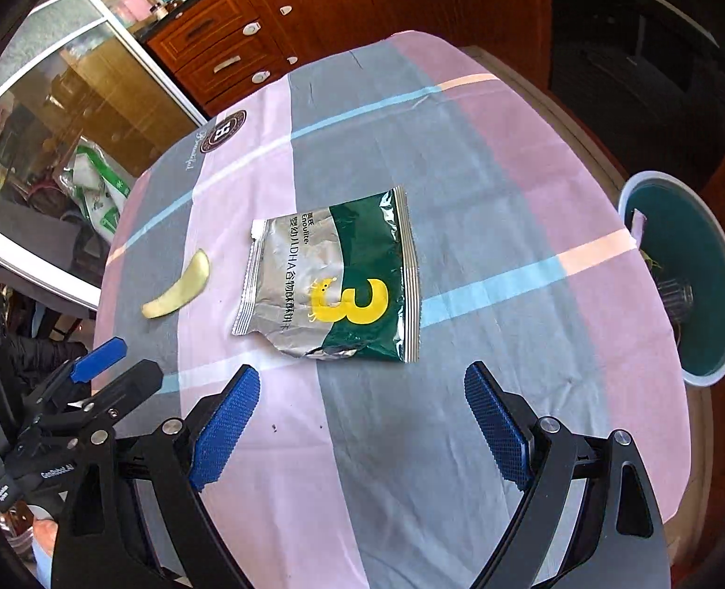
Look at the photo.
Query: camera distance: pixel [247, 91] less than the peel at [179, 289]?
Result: No
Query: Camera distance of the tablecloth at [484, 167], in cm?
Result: 17.6cm or so.
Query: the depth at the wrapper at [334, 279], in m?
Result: Somewhere near 0.174m.
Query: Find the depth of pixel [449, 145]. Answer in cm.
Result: I'd say 19.1cm.
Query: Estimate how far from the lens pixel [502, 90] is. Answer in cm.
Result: 19.9cm, roughly.
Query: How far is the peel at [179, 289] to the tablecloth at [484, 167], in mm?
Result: ~258mm
